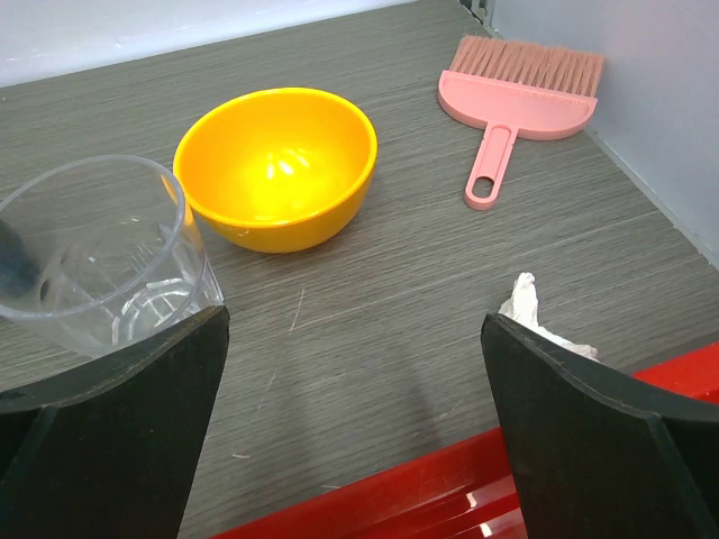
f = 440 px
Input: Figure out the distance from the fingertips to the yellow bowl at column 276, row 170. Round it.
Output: 7 in
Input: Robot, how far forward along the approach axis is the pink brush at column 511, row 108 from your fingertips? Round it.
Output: 9 in
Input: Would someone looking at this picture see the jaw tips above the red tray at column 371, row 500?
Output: Yes
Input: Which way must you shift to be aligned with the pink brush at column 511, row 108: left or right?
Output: Right
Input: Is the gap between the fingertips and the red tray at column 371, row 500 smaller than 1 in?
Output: No
